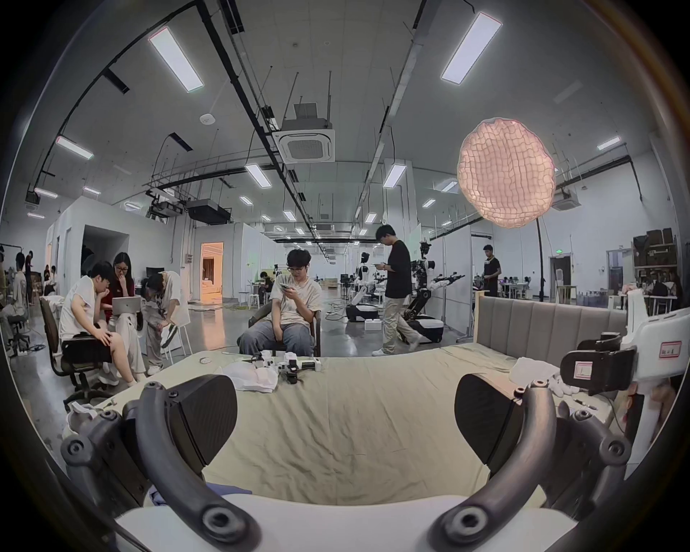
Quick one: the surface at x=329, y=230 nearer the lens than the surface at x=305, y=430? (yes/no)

no

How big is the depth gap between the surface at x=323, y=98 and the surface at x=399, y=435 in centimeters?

312

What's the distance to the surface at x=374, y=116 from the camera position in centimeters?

419

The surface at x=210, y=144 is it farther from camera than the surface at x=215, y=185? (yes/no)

no

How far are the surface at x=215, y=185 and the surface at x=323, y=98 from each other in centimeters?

498

